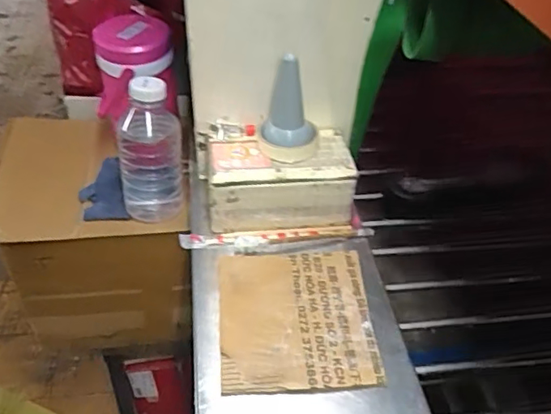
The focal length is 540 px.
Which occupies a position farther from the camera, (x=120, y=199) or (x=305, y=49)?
(x=120, y=199)

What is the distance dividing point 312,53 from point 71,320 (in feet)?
2.068

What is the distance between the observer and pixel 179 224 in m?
0.863

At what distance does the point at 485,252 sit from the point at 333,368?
340mm

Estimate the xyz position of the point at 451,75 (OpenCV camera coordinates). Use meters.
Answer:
(0.380, -0.282, 1.158)

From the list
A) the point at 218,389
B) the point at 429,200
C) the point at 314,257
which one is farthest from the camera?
the point at 429,200

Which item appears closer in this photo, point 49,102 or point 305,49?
point 305,49

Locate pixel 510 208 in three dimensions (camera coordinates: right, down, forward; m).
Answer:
(0.373, 0.002, 0.850)

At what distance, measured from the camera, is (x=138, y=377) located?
3.873ft

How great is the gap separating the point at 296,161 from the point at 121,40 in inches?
14.07

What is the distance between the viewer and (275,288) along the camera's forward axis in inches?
26.04

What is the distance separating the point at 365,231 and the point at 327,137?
146 millimetres

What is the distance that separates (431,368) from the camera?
647mm

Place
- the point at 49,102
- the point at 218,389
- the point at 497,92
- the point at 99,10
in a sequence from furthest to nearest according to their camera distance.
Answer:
the point at 49,102, the point at 497,92, the point at 99,10, the point at 218,389

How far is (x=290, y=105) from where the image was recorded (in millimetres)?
832

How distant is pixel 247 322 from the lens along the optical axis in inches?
24.26

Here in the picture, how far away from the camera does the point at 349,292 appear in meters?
0.664

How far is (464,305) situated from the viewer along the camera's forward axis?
762 mm

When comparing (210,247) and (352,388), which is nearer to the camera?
(352,388)

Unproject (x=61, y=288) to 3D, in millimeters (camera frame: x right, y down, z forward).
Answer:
(-364, 138, 926)

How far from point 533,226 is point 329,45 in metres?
0.426

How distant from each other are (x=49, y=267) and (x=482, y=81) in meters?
0.929

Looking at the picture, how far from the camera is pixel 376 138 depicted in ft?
3.362
